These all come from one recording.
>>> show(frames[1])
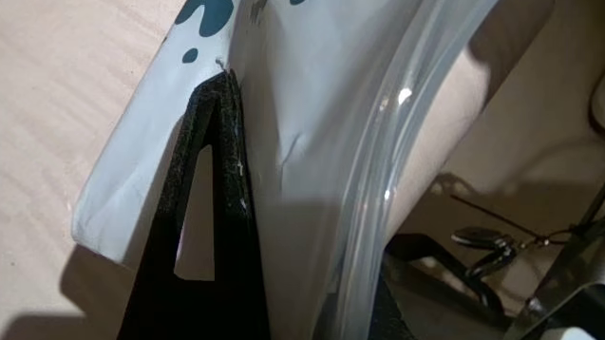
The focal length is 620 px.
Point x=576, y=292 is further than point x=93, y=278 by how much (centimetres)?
20.3 cm
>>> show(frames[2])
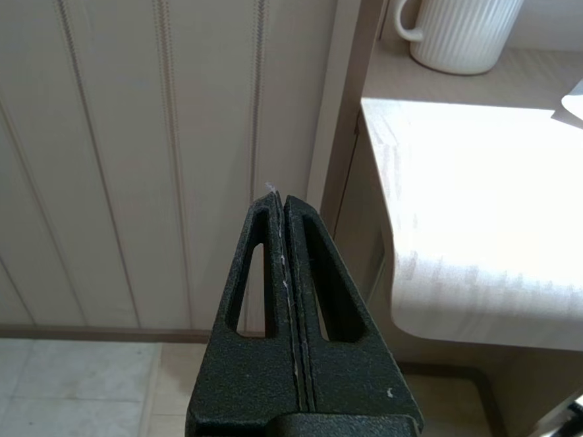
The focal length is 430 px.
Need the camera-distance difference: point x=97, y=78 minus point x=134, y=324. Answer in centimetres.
-42.5 cm
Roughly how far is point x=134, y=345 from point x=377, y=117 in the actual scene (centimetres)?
81.3 cm
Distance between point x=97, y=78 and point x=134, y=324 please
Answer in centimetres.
61.7 cm
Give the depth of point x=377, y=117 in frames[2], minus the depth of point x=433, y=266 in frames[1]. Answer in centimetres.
-53.3 cm
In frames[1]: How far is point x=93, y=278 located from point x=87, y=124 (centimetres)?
6.4 cm
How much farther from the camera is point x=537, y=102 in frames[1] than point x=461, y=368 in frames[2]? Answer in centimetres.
19.9 cm
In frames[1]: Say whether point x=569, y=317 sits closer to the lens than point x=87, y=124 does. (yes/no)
no
